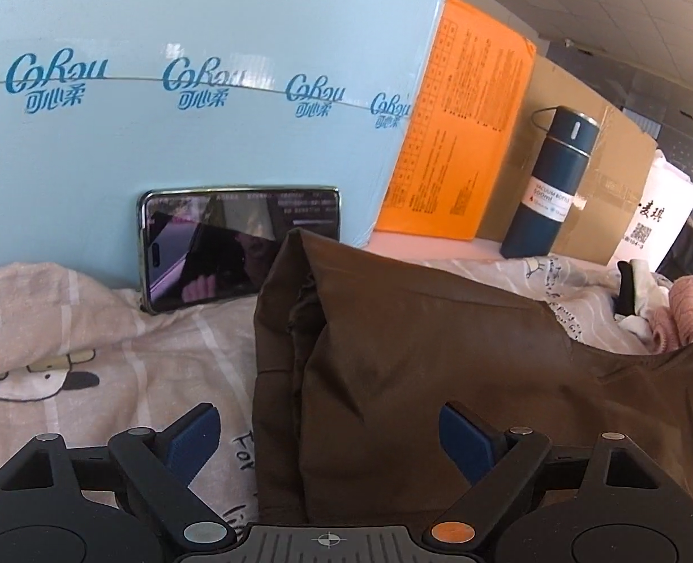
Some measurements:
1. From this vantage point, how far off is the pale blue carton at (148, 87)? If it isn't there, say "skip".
roughly 17.7 cm
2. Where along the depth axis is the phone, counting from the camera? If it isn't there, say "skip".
roughly 25.4 cm
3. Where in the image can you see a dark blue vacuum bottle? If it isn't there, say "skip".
(550, 183)
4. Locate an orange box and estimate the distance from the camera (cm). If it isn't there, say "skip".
(459, 144), 43.2 cm
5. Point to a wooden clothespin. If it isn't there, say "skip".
skip
